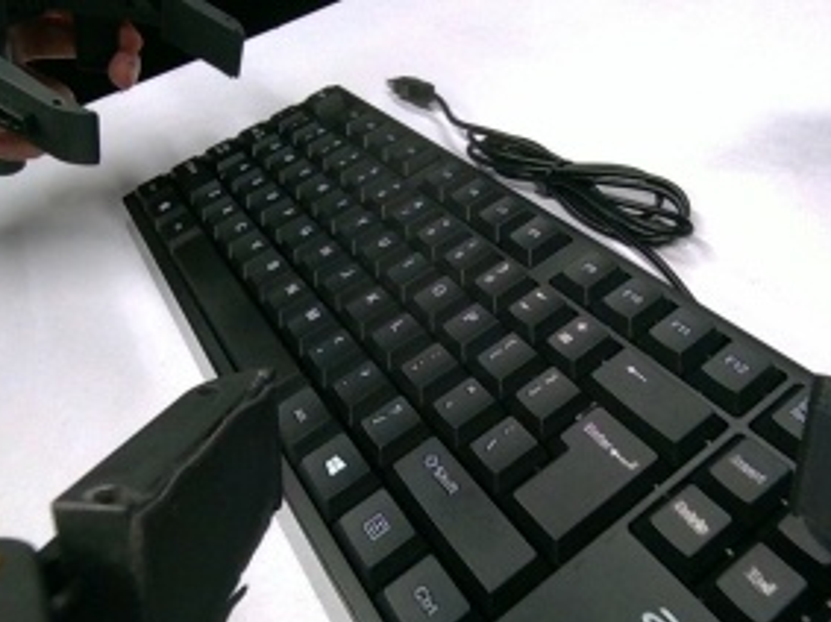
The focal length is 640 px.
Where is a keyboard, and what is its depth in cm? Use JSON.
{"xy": [538, 421], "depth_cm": 17.0}
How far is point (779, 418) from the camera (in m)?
0.15
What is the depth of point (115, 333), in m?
0.27
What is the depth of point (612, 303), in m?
0.19
